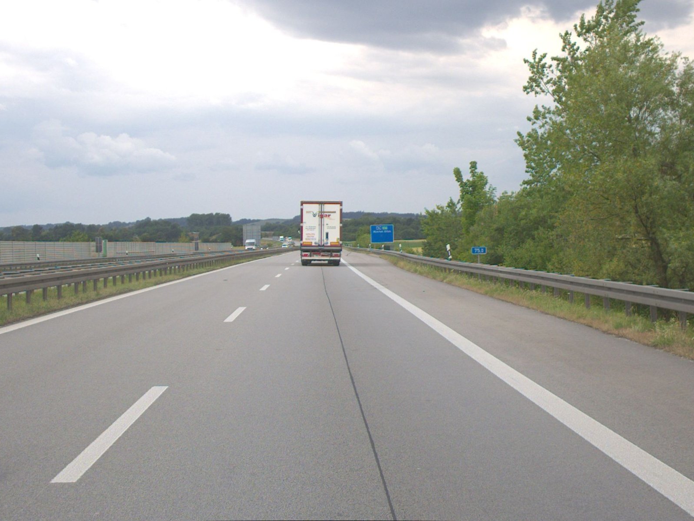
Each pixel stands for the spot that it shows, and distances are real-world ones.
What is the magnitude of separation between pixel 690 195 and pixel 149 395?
25.4 meters

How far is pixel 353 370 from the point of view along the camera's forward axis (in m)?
17.0

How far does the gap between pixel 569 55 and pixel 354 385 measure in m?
35.1

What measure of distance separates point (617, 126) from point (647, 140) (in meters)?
1.06

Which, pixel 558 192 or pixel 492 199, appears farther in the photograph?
pixel 492 199

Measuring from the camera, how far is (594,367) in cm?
1766

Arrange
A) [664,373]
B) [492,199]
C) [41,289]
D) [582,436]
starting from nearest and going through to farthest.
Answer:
[582,436] < [664,373] < [41,289] < [492,199]

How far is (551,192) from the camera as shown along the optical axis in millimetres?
49760

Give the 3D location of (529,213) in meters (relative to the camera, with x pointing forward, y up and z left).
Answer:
(60.32, 1.90, -7.41)

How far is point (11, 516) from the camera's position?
812 centimetres

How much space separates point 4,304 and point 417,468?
22657mm

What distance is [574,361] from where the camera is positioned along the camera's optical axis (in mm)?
18370

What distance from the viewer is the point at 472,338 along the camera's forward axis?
22272 millimetres

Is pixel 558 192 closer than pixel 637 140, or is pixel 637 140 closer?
pixel 637 140

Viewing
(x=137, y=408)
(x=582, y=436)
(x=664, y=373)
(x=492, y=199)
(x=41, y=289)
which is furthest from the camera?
(x=492, y=199)

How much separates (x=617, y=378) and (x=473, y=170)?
59.5 m

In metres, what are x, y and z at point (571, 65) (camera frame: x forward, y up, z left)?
(49.85, 6.47, -7.51)

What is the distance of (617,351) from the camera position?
20.1 metres

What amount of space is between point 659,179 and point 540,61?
13416mm

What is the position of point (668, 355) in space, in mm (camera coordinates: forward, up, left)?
(19032, -1206, -4094)

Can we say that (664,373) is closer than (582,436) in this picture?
No

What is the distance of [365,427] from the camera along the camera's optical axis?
39.3ft

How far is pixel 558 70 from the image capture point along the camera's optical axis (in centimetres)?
4990
